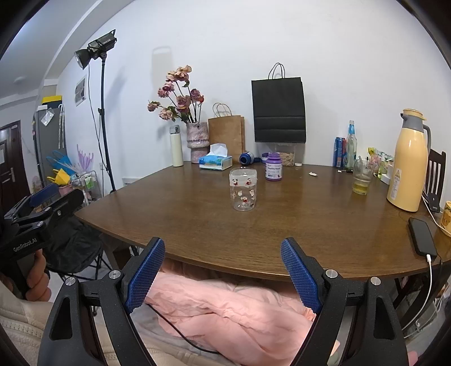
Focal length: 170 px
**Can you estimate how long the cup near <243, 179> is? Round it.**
10 centimeters

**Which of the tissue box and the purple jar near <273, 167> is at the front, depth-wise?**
The purple jar

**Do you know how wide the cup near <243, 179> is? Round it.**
6 centimeters

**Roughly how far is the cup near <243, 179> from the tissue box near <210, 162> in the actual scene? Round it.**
45 centimeters

